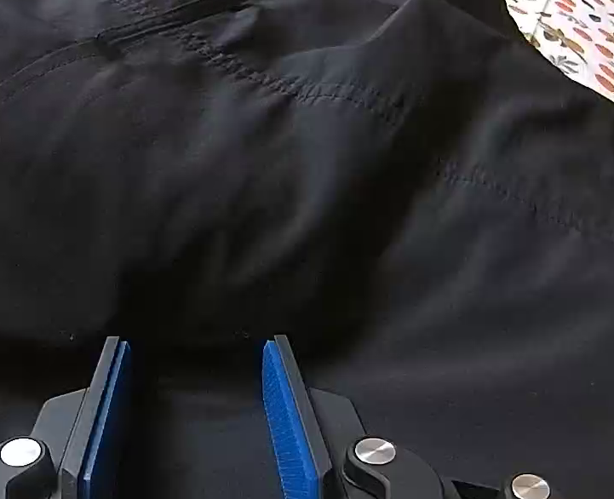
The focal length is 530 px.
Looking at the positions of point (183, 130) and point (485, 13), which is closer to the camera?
point (183, 130)

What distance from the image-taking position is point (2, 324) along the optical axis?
10.5 centimetres

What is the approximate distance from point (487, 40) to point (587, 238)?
3.82 inches

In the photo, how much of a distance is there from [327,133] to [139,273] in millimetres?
71

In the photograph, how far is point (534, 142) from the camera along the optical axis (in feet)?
0.595

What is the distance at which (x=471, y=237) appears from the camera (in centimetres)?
15.4

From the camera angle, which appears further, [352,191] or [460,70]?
[460,70]

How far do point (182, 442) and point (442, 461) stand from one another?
60 mm

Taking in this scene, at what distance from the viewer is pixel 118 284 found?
4.63 inches

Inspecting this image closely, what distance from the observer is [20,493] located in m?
0.064

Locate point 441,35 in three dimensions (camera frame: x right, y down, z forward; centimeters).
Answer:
(5.7, -8.4, 19.4)

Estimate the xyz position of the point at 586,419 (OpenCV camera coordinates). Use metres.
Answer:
(0.079, 0.046, 0.124)

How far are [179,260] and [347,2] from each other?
156 mm

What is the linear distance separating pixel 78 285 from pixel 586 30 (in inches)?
19.37

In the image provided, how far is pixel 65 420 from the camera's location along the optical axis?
80mm

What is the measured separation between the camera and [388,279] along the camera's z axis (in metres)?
0.144

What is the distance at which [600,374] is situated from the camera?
0.132 meters

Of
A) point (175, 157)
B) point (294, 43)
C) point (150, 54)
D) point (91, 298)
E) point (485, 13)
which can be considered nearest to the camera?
point (91, 298)

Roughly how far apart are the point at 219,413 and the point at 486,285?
0.271 feet

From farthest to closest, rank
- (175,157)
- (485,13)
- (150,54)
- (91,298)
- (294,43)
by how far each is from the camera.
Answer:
(485,13) > (294,43) > (150,54) > (175,157) > (91,298)

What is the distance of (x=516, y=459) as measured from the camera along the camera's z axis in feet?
0.379

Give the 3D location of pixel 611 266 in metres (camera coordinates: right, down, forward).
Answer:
(0.105, 0.007, 0.156)

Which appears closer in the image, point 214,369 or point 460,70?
point 214,369
